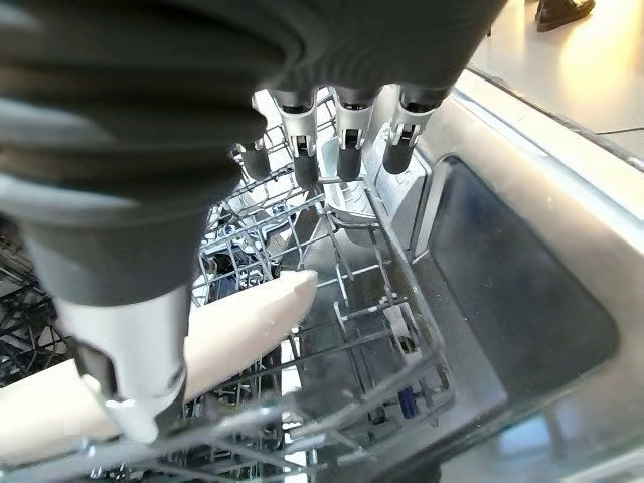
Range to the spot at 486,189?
About 233 mm

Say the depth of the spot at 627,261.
About 159 mm

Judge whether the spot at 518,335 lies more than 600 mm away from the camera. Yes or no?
No

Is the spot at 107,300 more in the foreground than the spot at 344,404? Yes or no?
Yes

